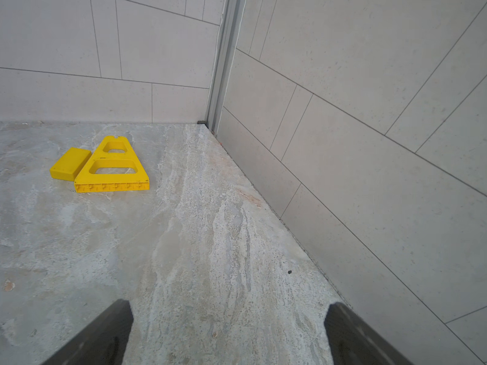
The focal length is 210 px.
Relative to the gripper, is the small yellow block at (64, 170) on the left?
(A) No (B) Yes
B

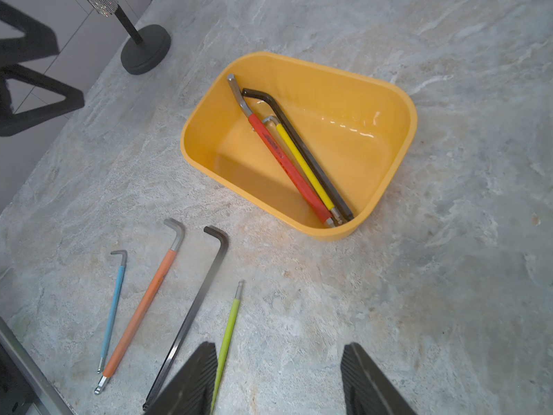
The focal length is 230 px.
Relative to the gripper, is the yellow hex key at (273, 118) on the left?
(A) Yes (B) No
A

